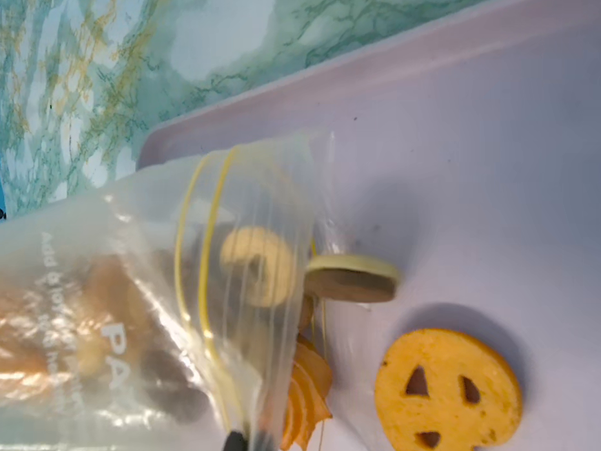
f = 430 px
The depth of pixel column 205, row 138 is 21.4 centimeters.
In the comparison between pixel column 376, row 223 and pixel column 417, row 28, the closer to the camera is pixel column 417, row 28.
The camera depth at pixel column 544, row 94 is 12.1 centimeters.
Pixel column 205, row 138 and pixel column 539, row 344 sit about 15.7 centimeters from each other.
Pixel column 539, row 344 lies at roughly 12.8 centimeters from the camera.
Of pixel column 472, row 225 and pixel column 110, row 119, the shallower in depth is pixel column 472, row 225.
The actual distance between pixel column 110, row 119 and pixel column 544, row 94 is close to 26.5 centimeters.
